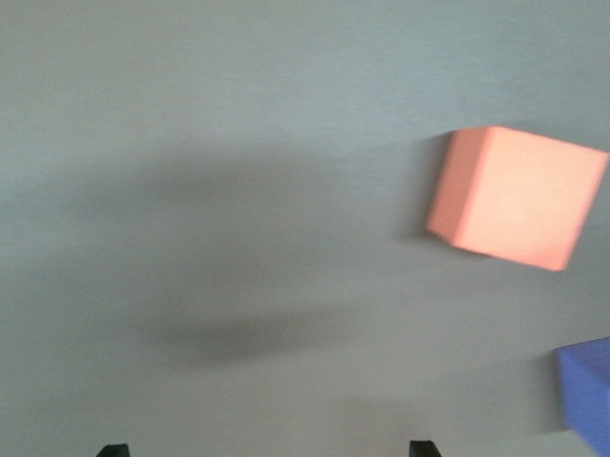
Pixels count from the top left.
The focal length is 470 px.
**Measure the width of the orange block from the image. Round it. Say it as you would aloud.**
Eight centimetres

